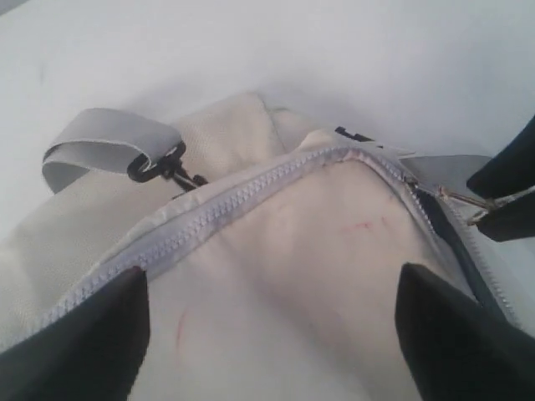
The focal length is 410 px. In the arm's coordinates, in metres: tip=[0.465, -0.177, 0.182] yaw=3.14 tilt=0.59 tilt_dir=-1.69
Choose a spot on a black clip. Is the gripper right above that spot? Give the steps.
Black clip: pixel (159, 168)
Spot straight below the gripper: (253, 285)
Offset right in the image ~ -0.059 m
Offset up in the image ~ 0.072 m
Image right, in the arm's axes = (cos(yaw), sin(yaw)) = (cos(3.14), sin(3.14)) = (-1.000, 0.002)
Image up, in the arm's axes = (-sin(yaw), cos(yaw)) = (-0.002, -1.000)
Move = offset right * image right + offset up * image up = -0.059 * (-1.000, 0.002) + 0.072 * (-0.002, -1.000) = (0.059, -0.072) m
New position = tip + move = (0.465, -0.177) + (0.059, -0.072) = (0.524, -0.249) m
Length of the move = sqrt(0.059**2 + (-0.072)**2) = 0.093 m
Lined up (within 0.02 m)? 0.093 >= 0.02, so no
